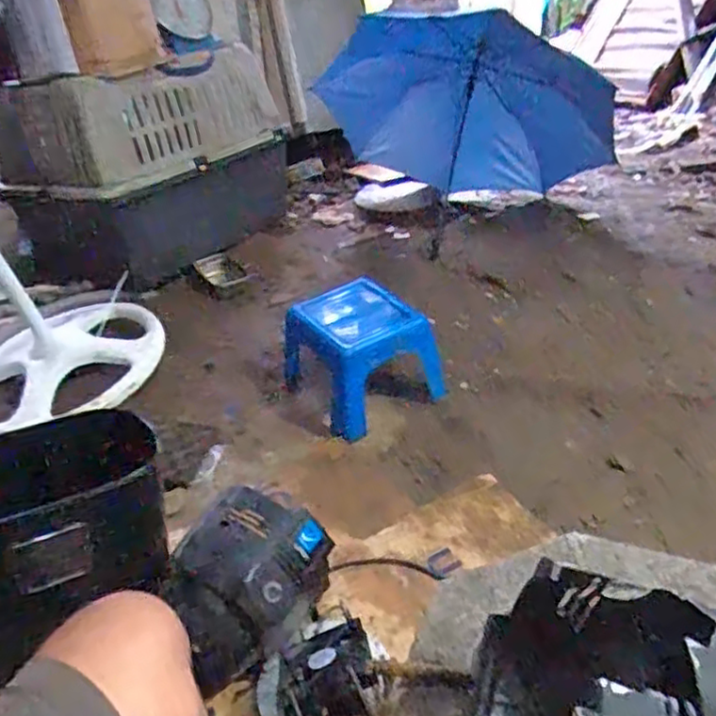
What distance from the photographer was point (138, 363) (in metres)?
1.504

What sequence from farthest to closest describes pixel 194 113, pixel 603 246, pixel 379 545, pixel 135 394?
pixel 603 246
pixel 194 113
pixel 135 394
pixel 379 545

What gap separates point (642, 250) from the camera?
2056mm

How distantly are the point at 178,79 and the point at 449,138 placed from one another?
40.16 inches

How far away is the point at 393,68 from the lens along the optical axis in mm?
2265

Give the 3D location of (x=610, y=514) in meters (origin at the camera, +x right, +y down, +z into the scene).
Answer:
(0.468, 0.290, 1.247)

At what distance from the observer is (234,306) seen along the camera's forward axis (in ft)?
5.934

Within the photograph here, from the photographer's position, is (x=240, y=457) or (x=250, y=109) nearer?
(x=240, y=457)

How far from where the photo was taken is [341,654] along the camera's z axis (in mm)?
853

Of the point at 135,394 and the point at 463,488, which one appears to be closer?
the point at 463,488

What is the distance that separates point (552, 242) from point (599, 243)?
0.145 meters

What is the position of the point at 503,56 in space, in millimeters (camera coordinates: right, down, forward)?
(480, -993, 2222)

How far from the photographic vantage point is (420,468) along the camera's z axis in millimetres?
1352

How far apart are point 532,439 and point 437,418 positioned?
0.683ft

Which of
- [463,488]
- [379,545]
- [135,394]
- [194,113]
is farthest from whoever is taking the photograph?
[194,113]

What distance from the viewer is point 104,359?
1.510 metres

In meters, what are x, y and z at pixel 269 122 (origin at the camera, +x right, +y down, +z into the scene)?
(-0.286, -0.767, 2.191)

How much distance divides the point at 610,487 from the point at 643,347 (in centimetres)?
61.0

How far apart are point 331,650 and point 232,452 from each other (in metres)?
0.600

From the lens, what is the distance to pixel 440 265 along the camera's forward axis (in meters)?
2.101

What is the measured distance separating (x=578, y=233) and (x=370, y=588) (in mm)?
1504

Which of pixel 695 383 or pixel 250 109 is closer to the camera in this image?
pixel 695 383

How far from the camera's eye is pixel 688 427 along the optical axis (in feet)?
5.003
